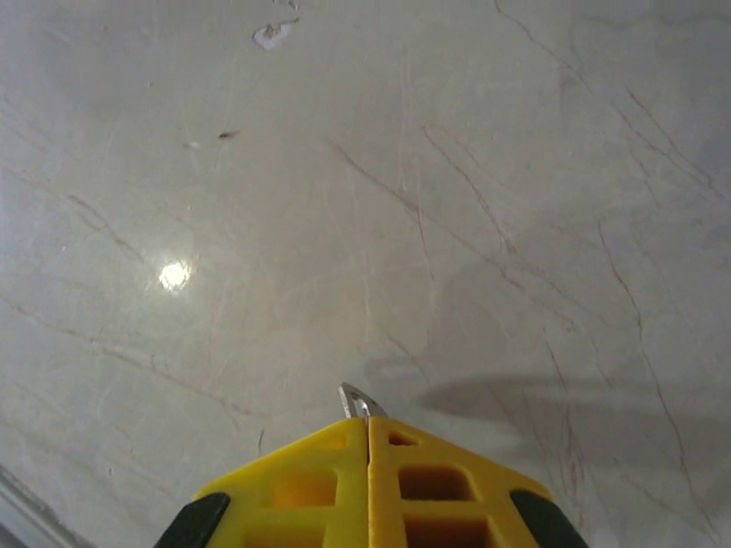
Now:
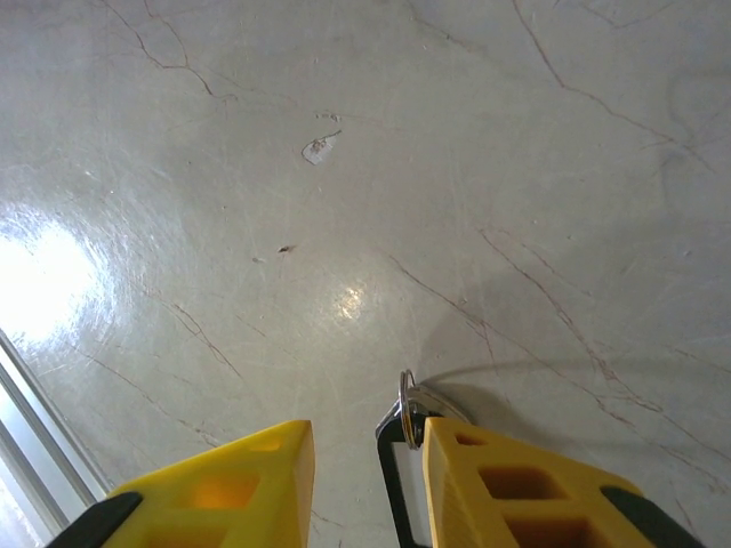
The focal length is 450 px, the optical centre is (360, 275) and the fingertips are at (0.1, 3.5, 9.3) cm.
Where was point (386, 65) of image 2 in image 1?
out of view
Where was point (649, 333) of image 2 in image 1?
[541, 215]
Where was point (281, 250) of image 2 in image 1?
[220, 136]
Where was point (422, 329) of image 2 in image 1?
[362, 216]
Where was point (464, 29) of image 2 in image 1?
out of view
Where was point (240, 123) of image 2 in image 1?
out of view
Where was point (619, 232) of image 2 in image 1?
[528, 135]
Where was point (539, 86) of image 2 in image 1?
[481, 7]
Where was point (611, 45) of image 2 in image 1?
out of view
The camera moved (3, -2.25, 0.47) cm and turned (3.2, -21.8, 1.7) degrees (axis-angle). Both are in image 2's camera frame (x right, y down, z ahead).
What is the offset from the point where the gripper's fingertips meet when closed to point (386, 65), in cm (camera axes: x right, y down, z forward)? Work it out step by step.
Match in image 1: out of view, so can't triangulate
Depth ≈ 9.8 cm
Right of the camera = (x − centre x) × depth / focal length = (386 − 360) × 9.8 / 450 = 0.6 cm
Down from the camera = (y − centre y) × depth / focal length = (65 − 275) × 9.8 / 450 = -4.6 cm
Offset = (right, down, depth) − fingertips = (0.6, -4.6, 9.8) − (0.1, 3.5, 9.3) = (0.5, -8.1, 0.5) cm
Would closing now pinch that exact spot? no
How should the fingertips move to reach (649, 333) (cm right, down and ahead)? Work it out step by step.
Match in image 1: (541, 215)
Lens distortion: small
Without the rotation = (541, 215) rotated by (-3.2, 21.8, -1.7) degrees = (785, 218)
Shift in x = 785 − 649 = 136 px
Pixels from centre = 785 − 360 = 425 px
Depth = (focal length × move right − pixels from centre × move ahead) / shift = (450 × 3 − 425 × 0.47) / 136 = (1350 − 199.75) / 136 = 1150.25 / 136 = 8.5 cm
Right of the camera = (x − centre x) × depth / focal length = (649 − 360) × 8.5 / 450 = 5.5 cm
Down from the camera = (y − centre y) × depth / focal length = (333 − 275) × 8.5 / 450 = 1.1 cm
Offset = (right, down, depth) − fingertips = (5.5, 1.1, 8.5) − (0.1, 3.5, 9.3) = (5.4, -2.4, -0.8) cm
Would closing now pinch that exact spot? no
